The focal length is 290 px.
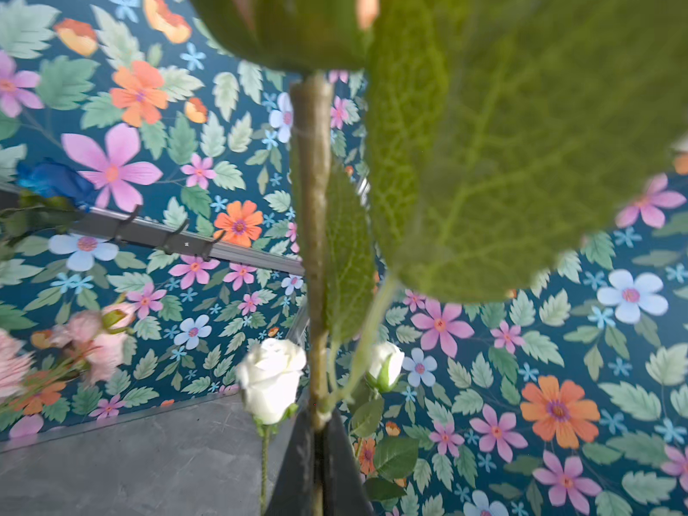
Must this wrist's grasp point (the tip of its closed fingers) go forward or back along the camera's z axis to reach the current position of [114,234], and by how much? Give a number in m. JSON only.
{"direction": "forward", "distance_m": 0.329}

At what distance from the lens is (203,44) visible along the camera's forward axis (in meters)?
0.43

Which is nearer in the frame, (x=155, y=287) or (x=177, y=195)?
(x=177, y=195)

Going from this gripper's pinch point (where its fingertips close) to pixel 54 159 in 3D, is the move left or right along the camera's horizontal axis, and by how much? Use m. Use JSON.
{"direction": "left", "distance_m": 0.388}

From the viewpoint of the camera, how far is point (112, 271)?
0.48 meters

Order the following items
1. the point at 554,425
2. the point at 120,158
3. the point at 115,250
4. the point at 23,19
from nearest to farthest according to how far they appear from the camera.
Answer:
the point at 23,19 < the point at 120,158 < the point at 115,250 < the point at 554,425

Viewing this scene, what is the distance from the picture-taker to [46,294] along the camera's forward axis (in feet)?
1.37

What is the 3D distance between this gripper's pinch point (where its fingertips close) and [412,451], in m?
0.33

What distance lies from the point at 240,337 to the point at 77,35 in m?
0.65

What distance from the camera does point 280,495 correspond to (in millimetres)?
59

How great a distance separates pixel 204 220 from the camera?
1.850 feet

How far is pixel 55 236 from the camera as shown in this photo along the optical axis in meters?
0.40

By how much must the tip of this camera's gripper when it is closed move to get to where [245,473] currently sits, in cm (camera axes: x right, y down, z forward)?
(-21.1, 39.3, 52.1)

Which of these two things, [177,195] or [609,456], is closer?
[177,195]

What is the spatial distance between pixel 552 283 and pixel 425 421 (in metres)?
0.41

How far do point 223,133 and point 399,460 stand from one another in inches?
21.87

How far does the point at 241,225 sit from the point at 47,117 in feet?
1.12

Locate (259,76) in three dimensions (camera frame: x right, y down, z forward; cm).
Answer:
(-15.7, -31.0, 51.9)

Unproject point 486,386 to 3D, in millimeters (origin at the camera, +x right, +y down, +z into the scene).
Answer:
(311, 267, 663)

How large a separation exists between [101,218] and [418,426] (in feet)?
2.54

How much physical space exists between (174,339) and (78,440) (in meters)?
0.22

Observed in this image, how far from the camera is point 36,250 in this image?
388mm

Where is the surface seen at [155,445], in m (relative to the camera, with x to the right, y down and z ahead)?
(-0.391, 0.363, 0.560)

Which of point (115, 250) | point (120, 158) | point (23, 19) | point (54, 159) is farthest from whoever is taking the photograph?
point (115, 250)

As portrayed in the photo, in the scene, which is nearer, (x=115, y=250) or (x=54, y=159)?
(x=54, y=159)

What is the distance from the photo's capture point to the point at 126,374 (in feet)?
1.87

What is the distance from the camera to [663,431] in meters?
0.53
